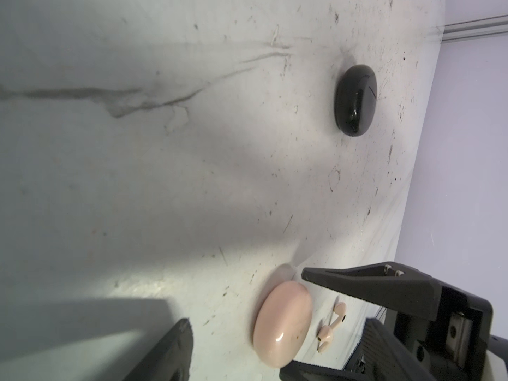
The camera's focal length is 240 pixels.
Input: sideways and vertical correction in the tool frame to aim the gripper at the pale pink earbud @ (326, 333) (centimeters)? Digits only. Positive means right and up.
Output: (4.8, -13.6)
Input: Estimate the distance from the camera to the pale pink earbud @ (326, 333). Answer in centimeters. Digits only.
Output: 24.1
